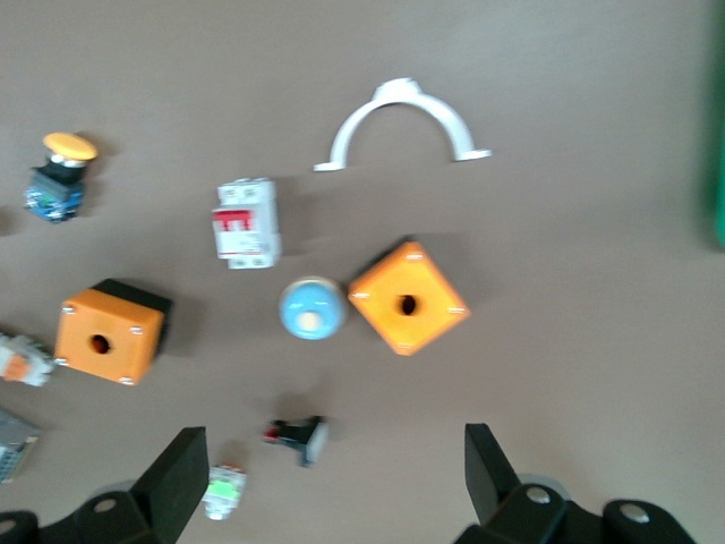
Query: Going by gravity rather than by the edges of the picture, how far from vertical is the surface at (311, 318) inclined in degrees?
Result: 88
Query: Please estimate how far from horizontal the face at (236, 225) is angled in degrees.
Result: 9
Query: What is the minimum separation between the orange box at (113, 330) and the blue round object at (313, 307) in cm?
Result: 12
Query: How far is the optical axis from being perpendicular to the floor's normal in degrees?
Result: 71
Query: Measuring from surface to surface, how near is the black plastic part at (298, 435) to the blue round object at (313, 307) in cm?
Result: 12
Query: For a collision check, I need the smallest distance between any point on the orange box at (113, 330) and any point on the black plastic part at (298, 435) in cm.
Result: 15
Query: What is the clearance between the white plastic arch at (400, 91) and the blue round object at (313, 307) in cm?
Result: 11
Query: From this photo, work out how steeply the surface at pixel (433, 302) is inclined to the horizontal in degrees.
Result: 1
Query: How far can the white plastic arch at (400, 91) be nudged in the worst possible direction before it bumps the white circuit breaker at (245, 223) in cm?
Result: 4
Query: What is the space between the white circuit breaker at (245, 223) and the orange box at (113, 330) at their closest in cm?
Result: 10
